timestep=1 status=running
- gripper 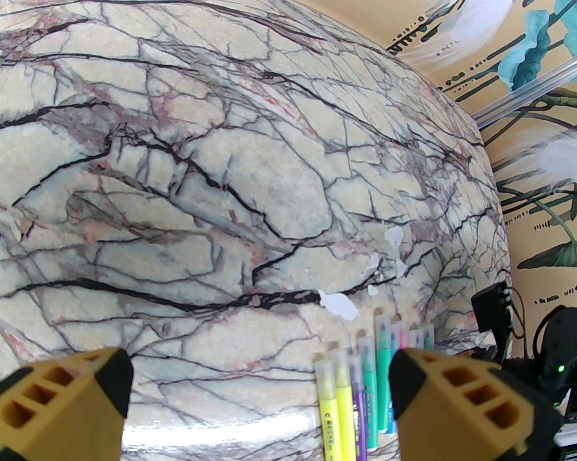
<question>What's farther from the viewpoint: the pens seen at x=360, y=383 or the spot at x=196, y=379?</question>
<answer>The pens seen at x=360, y=383</answer>
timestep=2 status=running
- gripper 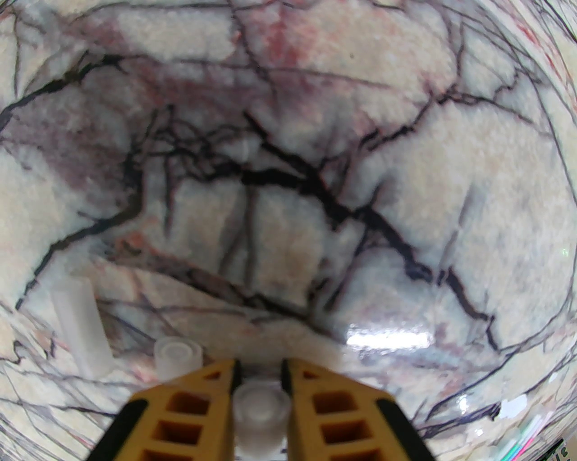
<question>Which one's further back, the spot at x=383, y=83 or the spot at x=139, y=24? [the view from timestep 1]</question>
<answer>The spot at x=383, y=83</answer>
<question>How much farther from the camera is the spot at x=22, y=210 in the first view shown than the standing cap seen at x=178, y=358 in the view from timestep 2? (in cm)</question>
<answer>7.1 centimetres</answer>
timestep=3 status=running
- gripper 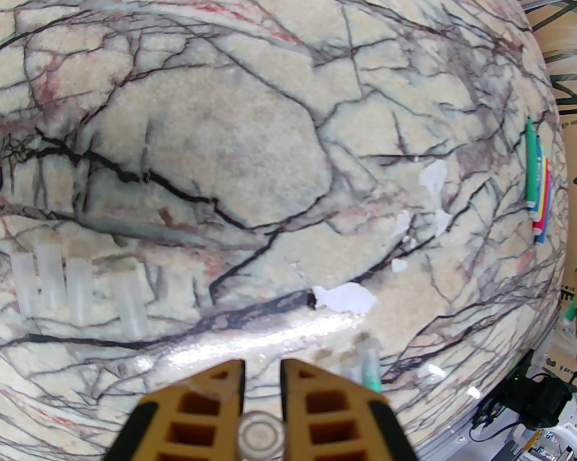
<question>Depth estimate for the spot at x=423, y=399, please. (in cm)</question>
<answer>About 23.0 centimetres</answer>
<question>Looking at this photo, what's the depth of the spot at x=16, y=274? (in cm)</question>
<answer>About 12.9 centimetres</answer>
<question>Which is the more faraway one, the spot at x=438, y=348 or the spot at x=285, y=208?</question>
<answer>The spot at x=438, y=348</answer>
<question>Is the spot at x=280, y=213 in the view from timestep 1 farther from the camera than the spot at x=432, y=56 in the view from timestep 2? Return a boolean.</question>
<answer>True</answer>
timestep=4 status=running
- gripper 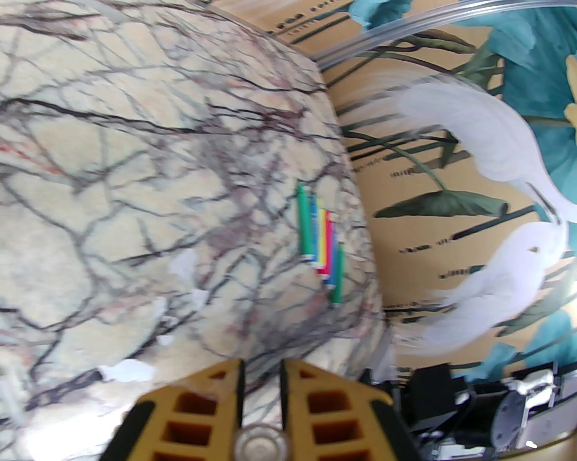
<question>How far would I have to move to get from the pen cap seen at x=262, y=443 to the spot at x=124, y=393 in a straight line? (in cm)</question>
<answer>About 20.7 centimetres</answer>
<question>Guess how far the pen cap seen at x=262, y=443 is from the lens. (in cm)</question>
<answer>About 5.0 centimetres</answer>
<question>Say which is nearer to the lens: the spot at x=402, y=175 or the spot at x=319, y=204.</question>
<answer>The spot at x=319, y=204</answer>
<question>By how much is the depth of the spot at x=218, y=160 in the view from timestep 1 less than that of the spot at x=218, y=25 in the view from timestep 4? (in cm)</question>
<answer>15.2 centimetres</answer>
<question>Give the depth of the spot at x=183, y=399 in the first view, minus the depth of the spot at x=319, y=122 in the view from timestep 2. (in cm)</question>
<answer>10.3 centimetres</answer>
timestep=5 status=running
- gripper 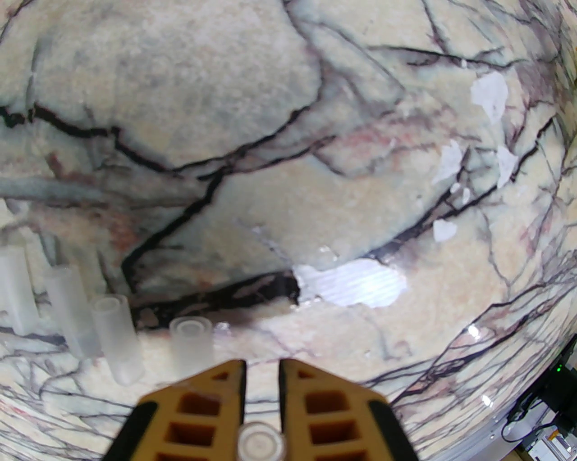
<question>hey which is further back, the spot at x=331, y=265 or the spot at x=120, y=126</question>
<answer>The spot at x=331, y=265</answer>
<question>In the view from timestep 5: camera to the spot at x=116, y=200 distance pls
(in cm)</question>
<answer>About 9.3 centimetres</answer>
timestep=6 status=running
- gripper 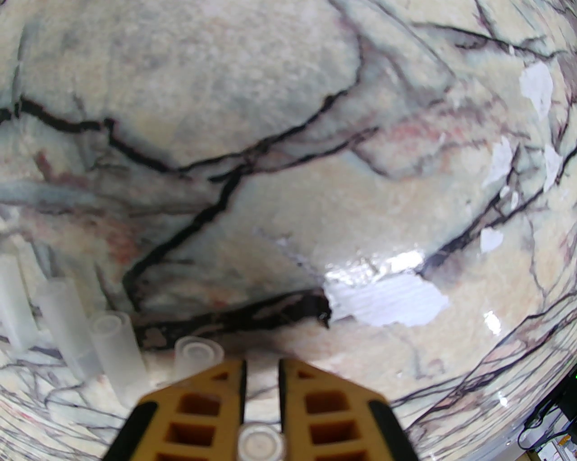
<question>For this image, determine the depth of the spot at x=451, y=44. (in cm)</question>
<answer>About 6.8 centimetres</answer>
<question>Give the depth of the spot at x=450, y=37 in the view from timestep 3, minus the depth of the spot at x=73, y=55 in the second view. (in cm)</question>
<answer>13.1 centimetres</answer>
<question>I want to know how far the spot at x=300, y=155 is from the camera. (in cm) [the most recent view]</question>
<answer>About 7.7 centimetres</answer>
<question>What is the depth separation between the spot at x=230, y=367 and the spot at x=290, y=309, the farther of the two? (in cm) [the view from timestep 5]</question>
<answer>About 3.1 centimetres</answer>
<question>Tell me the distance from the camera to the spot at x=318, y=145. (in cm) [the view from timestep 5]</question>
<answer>About 9.8 centimetres</answer>
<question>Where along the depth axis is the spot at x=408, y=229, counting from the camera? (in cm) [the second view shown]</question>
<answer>About 8.0 centimetres</answer>
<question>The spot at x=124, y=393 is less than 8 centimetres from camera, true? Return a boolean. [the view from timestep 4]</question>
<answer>False</answer>
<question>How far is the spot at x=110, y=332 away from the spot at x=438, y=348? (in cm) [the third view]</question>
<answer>About 26.9 centimetres</answer>
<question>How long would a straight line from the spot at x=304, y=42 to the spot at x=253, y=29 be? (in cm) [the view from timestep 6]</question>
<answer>About 1.4 centimetres</answer>
